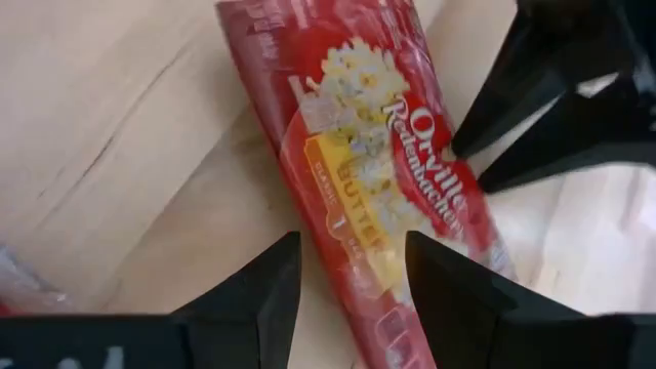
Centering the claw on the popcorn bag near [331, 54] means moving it 8 millimetres left and 58 millimetres up.
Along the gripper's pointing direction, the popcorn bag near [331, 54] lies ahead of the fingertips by 39 millimetres.
